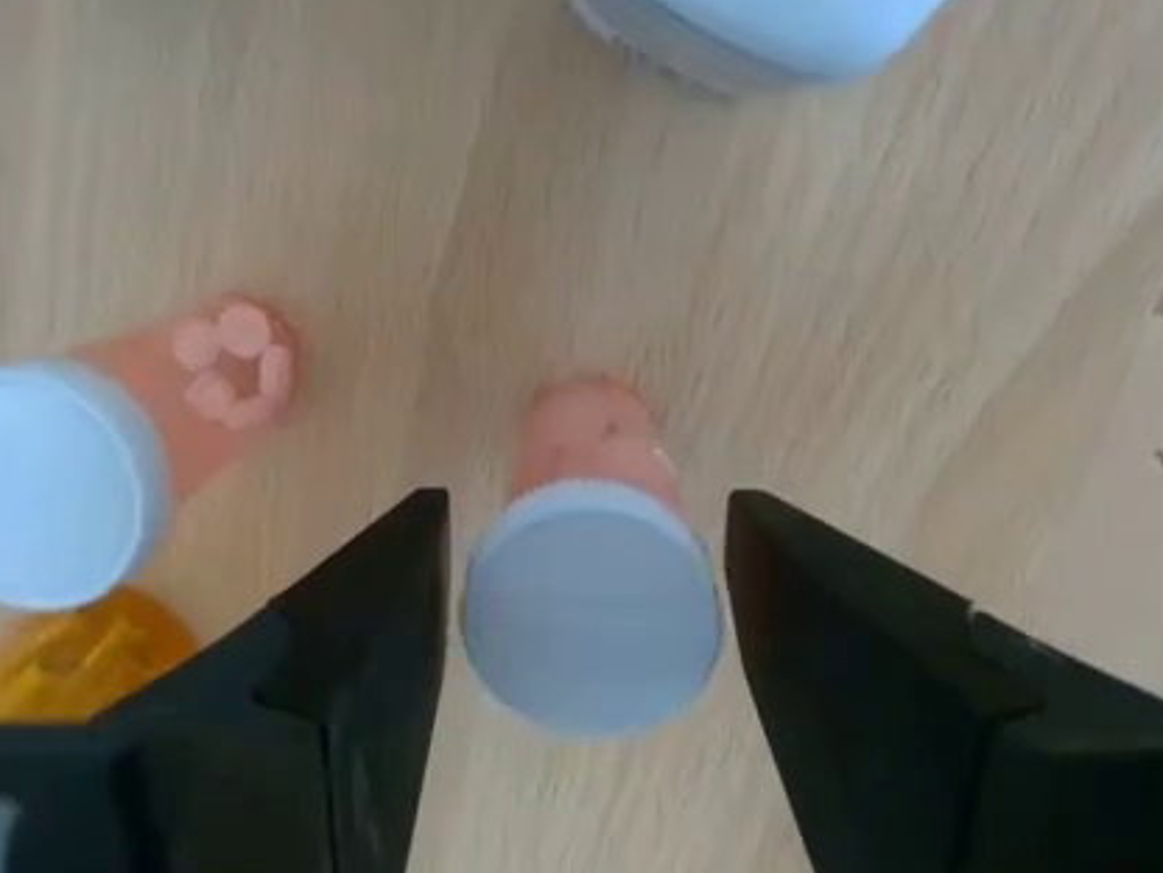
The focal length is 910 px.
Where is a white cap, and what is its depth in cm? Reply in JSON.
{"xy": [37, 465], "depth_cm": 9.3}
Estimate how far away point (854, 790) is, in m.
0.076
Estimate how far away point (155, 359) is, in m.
0.132
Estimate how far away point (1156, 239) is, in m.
0.138
